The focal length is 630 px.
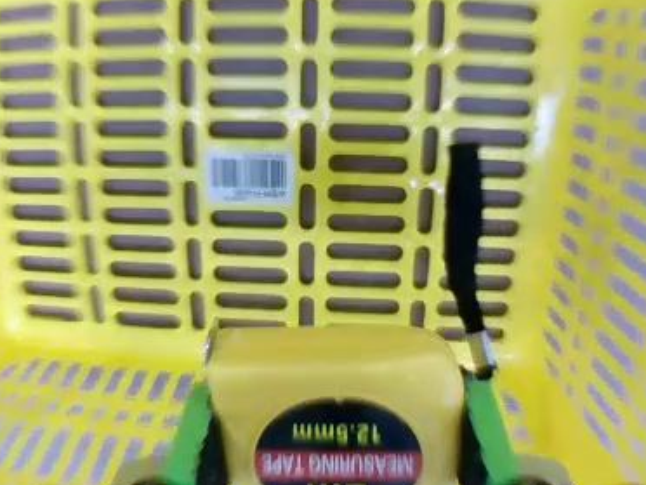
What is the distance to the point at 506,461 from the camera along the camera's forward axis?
105mm

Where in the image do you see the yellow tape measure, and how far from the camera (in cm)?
(339,421), 12.5 cm

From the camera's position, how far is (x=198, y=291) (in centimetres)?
29.9

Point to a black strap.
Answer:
(462, 239)

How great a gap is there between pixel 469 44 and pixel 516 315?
0.423ft

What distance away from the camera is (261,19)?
25.5cm

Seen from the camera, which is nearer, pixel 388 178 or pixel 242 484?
pixel 242 484

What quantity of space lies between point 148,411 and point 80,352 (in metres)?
0.061

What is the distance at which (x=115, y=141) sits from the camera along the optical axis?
0.276 m

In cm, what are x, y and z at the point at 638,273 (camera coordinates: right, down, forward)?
(10.9, 1.2, 20.1)

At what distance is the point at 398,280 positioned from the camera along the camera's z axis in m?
0.292

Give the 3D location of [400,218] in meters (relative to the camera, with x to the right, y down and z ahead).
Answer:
(0.035, -0.011, 0.281)

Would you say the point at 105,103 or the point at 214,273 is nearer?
the point at 105,103

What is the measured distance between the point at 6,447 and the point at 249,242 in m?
0.147

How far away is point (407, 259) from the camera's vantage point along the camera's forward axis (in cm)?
28.8

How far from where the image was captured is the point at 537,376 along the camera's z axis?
28.2 cm

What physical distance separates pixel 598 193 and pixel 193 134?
0.174 metres

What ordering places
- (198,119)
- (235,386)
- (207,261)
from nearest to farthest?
(235,386), (198,119), (207,261)

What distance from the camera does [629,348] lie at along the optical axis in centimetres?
20.7
